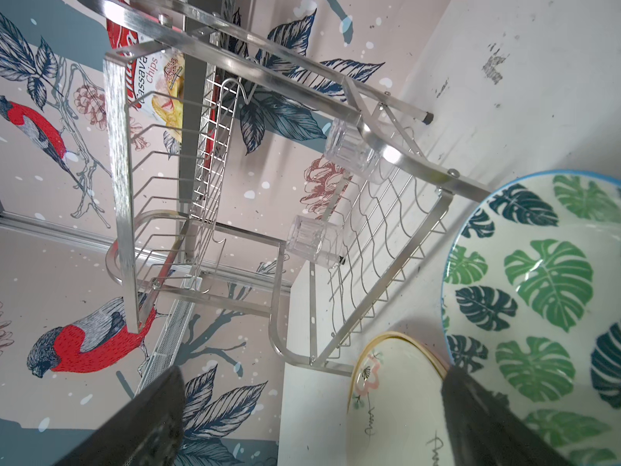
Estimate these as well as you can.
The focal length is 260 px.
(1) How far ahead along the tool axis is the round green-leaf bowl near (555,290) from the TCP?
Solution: Still 5.9 cm.
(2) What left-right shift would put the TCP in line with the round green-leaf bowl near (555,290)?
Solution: Something like 14.4 cm right.
